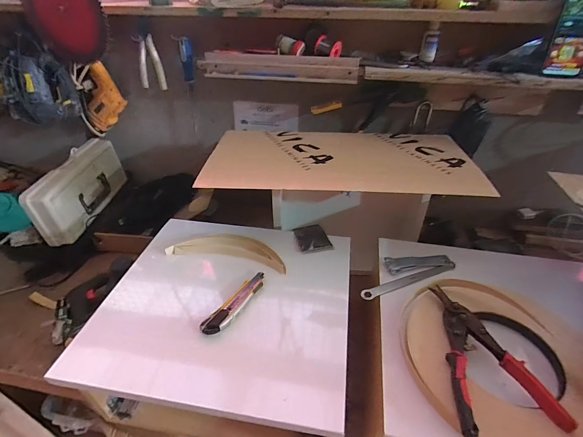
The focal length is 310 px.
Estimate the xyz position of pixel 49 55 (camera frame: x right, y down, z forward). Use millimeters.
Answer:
(-735, -495, 955)

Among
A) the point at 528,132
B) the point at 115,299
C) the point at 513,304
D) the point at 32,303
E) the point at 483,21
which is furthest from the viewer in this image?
the point at 528,132

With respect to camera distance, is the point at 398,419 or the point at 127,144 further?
the point at 127,144

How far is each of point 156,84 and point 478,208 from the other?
118.9 centimetres

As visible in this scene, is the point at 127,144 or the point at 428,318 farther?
the point at 127,144

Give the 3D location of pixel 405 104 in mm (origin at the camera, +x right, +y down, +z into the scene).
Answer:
(340, -339, 936)

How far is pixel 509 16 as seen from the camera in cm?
71.1

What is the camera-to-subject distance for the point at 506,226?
1100mm

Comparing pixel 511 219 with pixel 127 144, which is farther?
pixel 127 144

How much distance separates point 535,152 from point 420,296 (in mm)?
741

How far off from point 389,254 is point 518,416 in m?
0.347

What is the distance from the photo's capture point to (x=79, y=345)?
521 millimetres

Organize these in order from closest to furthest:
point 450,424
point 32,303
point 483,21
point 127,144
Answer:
point 450,424 → point 483,21 → point 32,303 → point 127,144

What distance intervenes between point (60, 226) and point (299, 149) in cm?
69.4

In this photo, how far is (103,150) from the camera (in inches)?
41.46

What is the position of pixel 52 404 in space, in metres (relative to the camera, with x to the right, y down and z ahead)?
(-0.784, 0.612, 1.032)

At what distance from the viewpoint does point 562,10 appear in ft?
2.193

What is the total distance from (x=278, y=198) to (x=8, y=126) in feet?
4.587

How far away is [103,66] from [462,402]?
3.951 feet

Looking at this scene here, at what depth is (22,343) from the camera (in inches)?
31.08

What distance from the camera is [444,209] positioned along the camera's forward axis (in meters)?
1.068

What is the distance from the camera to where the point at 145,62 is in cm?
94.7

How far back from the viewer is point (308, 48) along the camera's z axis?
2.784 ft
